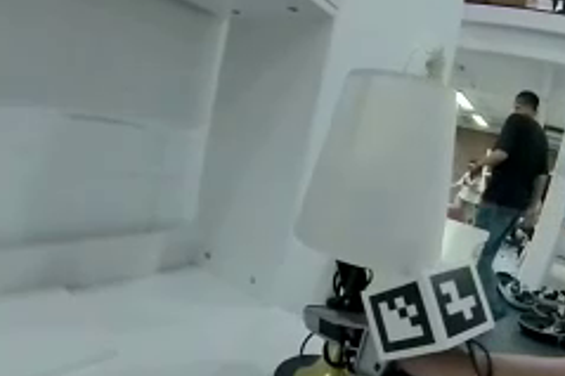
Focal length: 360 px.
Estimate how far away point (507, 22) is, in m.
3.259
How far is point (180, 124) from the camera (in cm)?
63.0
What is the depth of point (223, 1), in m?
0.523
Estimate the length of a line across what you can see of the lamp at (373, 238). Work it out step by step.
Real span ≈ 14.2 cm
Edge pixels: (296, 228), (441, 247)
Apparent span = √((441 − 296)² + (247 − 228)²) = 146 px
